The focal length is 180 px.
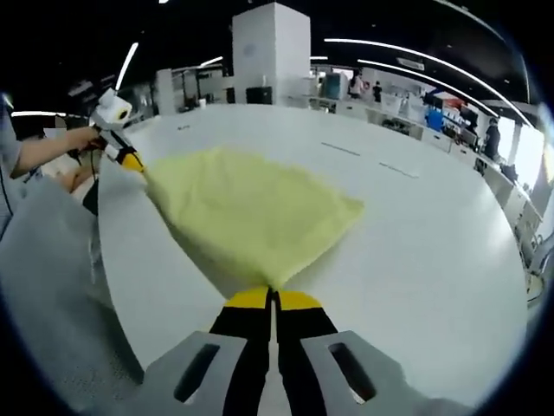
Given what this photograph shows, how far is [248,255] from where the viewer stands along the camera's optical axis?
0.598 ft

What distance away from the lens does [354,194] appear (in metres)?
0.29

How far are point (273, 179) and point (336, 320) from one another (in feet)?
0.76

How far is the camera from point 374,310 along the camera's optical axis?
138 mm

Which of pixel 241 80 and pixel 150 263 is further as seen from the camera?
pixel 241 80

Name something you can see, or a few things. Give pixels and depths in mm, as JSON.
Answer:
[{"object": "white pillar", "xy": [270, 53], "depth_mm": 2117}]

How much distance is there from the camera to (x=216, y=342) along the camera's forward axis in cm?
5.6

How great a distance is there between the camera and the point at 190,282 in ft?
0.55

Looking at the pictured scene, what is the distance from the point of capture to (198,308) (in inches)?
5.74

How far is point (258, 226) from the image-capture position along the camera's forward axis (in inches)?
8.57

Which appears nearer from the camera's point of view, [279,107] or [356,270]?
[356,270]

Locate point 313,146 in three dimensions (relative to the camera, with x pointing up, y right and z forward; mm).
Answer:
(170, 112, 474)

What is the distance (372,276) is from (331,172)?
0.770 ft

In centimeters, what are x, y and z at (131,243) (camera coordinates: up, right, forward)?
(-5.0, -20.6, 20.5)

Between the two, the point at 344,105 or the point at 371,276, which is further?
the point at 344,105

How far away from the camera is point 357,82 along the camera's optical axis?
3.27m

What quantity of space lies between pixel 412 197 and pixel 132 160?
564 millimetres

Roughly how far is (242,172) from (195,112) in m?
1.29
